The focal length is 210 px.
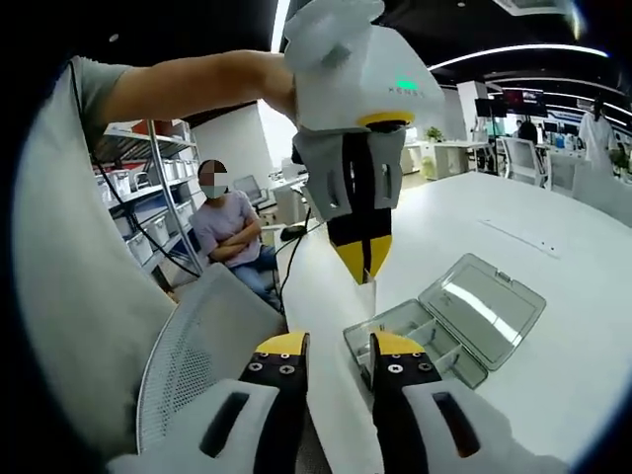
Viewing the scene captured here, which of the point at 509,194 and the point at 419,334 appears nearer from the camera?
the point at 419,334

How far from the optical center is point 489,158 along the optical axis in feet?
9.38

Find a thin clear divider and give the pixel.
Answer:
(367, 289)

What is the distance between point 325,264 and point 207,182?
894 mm

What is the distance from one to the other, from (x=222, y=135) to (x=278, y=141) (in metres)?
1.18

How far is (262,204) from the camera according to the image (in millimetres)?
3516

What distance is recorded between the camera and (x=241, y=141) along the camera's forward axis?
3.46 m

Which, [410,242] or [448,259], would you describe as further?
[410,242]

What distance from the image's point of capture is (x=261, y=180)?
3742 mm

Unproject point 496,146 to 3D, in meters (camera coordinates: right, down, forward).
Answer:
(2.925, -1.675, 2.589)

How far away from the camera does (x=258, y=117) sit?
338.6 cm

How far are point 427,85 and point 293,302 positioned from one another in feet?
1.36

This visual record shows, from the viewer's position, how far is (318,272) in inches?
19.35

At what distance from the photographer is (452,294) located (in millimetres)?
262

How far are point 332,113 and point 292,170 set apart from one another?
264.2 cm

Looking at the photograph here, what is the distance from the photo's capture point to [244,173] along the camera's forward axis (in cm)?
364.8

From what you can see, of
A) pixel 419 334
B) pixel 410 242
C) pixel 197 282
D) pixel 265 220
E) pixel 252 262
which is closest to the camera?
pixel 419 334

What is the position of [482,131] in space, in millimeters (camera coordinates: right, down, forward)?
(2862, -2075, 2819)
